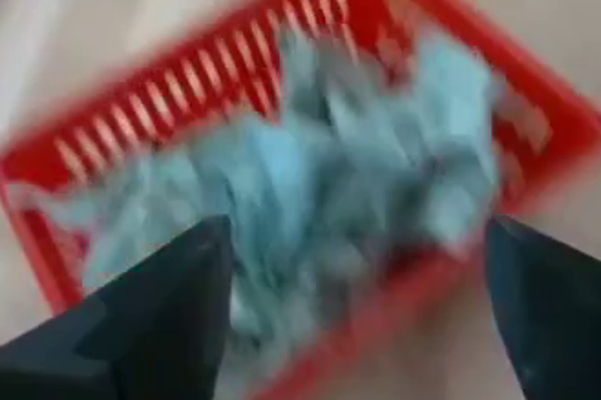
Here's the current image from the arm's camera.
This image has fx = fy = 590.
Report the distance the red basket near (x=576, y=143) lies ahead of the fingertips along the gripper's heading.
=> 5.9 cm.
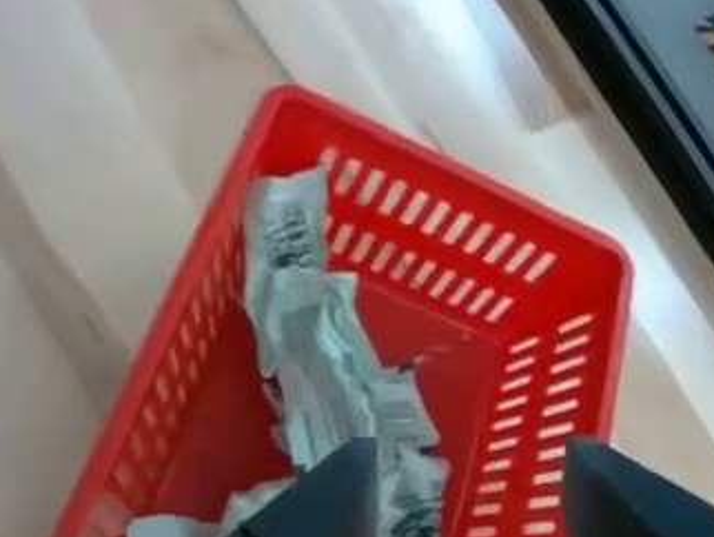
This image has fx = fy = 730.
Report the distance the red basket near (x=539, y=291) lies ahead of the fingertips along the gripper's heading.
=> 12.2 cm.
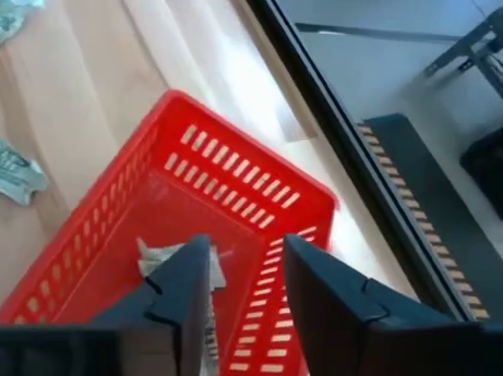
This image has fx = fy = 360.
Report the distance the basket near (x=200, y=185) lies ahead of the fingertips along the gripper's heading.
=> 11.2 cm.
